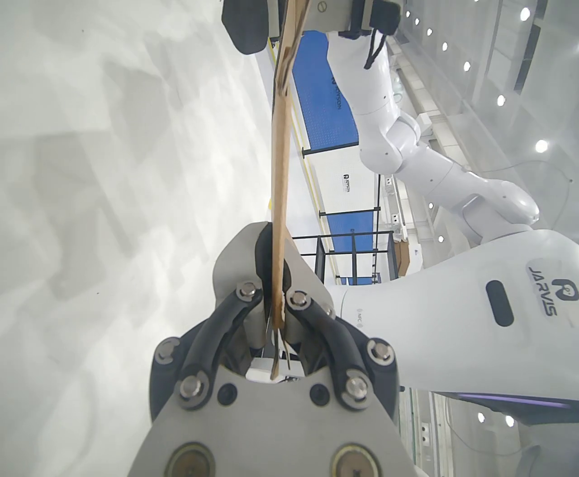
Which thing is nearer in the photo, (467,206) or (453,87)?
(467,206)

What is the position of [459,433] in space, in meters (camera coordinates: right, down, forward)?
(3.713, 3.893, 3.924)

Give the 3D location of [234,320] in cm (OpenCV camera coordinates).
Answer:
(-1.6, 2.9, 8.1)

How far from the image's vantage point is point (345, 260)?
4.622 meters

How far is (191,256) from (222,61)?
33.6 cm

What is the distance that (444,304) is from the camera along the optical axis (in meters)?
0.349

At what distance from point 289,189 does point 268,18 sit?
255.3cm

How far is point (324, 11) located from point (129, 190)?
0.815 ft

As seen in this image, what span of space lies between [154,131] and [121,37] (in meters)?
0.087

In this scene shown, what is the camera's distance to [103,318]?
0.170m

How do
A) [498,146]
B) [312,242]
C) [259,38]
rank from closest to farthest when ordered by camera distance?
1. [259,38]
2. [312,242]
3. [498,146]

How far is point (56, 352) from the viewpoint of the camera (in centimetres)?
13.6

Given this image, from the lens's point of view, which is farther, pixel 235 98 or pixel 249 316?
pixel 235 98

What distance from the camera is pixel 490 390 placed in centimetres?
27.6

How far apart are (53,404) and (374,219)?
419.0 centimetres

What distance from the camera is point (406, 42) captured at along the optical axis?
201.27 inches

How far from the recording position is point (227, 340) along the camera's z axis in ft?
0.249

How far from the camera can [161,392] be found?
0.062 m

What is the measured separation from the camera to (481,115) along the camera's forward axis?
3793 mm

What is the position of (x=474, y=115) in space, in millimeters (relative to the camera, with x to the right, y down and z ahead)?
(3969, -2550, 4025)

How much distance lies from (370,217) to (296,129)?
1.960 meters

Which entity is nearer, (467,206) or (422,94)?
(467,206)

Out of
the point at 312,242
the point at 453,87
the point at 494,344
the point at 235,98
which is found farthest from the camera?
the point at 453,87
